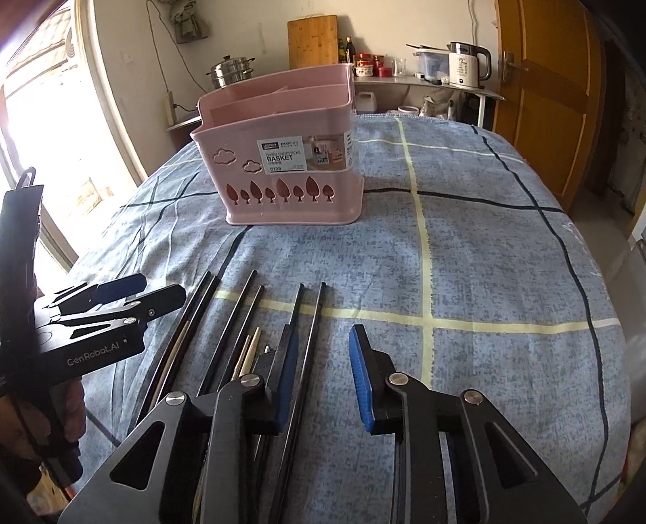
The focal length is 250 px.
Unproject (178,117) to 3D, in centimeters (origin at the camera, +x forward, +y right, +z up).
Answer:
(117.6, -92.3, 98.9)

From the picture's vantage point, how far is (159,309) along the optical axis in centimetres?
14.6

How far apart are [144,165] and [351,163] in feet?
4.826

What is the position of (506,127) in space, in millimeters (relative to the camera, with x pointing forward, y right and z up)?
(864, 970, 753)

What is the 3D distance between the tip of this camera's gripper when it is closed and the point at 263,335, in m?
0.054

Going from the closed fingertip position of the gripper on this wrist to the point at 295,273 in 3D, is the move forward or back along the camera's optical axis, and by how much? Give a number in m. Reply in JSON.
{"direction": "forward", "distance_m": 0.066}

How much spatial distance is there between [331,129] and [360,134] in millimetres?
256

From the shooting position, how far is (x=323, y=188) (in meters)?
0.209

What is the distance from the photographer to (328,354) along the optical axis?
14.8cm

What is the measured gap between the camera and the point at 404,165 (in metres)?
0.286

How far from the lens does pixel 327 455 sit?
107 mm

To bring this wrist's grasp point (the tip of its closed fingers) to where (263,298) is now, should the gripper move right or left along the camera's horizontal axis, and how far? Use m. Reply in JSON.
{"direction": "left", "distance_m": 0.045}

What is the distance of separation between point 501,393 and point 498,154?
38.3 centimetres

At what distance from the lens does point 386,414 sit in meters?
0.066

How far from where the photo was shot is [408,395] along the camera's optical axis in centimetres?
6.9

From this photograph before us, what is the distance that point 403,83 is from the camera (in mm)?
827

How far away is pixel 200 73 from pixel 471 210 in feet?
6.311

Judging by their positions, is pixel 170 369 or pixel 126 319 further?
pixel 170 369

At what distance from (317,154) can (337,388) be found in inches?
6.64

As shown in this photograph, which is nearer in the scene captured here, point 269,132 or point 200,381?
point 200,381

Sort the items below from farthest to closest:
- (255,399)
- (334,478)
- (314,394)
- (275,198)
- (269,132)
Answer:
1. (275,198)
2. (269,132)
3. (314,394)
4. (334,478)
5. (255,399)

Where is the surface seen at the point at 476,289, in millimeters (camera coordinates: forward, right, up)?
(157, 114, -14)

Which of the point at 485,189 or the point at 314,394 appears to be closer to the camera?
the point at 314,394

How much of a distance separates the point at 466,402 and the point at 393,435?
0.067 m

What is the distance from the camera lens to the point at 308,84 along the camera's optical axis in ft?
0.671

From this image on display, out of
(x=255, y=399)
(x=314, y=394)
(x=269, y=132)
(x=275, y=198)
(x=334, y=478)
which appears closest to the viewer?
(x=255, y=399)

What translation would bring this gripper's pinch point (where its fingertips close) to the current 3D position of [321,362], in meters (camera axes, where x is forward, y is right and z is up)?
(0.016, -0.001, -0.020)
